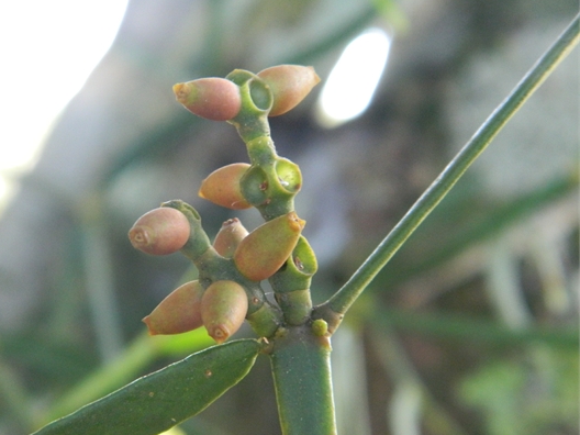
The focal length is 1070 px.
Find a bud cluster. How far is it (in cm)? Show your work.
Pixel: (234, 243)
Edge pixels: (221, 342), (260, 71)
Size in pixels = √((260 − 221)² + (342 − 71)²) = 274 px
Real size ≈ 2.5 cm
Depth = focal length × real size / size in pixels = 1070 × 2.5 / 274 = 9.8 cm
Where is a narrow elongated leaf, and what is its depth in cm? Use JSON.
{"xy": [93, 428], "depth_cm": 9.1}
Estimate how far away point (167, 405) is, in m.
0.091
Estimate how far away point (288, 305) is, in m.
0.095
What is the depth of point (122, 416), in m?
0.091
